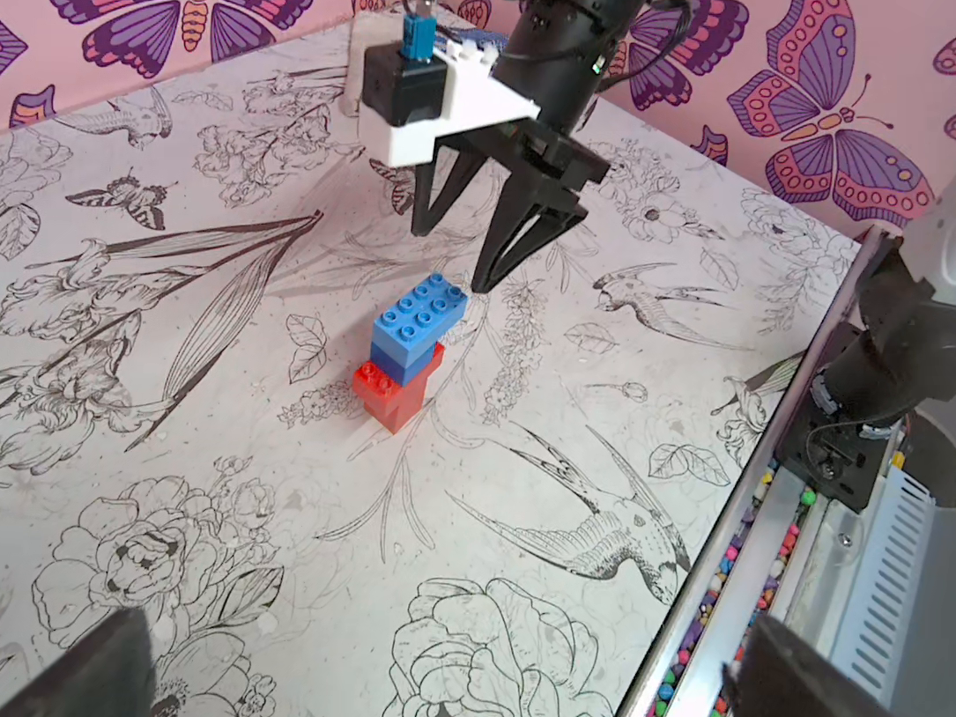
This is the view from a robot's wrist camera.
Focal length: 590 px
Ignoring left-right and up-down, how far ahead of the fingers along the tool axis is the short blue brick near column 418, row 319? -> About 280 millimetres
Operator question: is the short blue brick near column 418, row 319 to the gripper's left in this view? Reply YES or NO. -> YES
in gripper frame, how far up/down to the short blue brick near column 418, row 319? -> Down by 92 millimetres
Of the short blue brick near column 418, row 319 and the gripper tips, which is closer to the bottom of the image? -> The gripper tips
